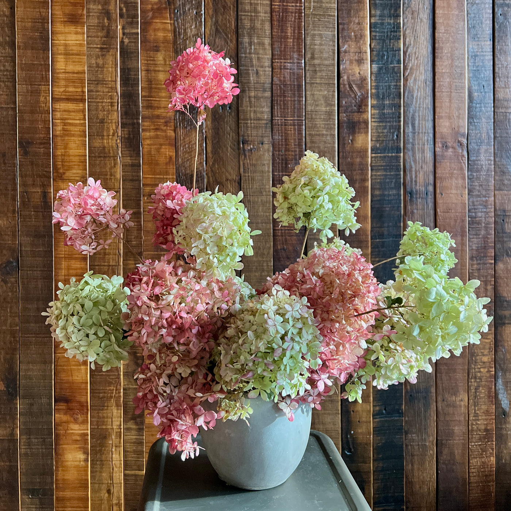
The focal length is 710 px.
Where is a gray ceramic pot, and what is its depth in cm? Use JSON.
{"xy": [258, 446], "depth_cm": 121.5}
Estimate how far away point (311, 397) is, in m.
1.18
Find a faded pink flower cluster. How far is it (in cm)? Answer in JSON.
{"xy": [333, 310], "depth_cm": 110.6}
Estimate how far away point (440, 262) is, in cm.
123.1
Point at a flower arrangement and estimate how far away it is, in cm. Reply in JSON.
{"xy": [246, 321], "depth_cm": 110.2}
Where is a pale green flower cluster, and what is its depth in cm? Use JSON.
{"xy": [420, 314], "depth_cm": 103.4}
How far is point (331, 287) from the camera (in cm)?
110.9
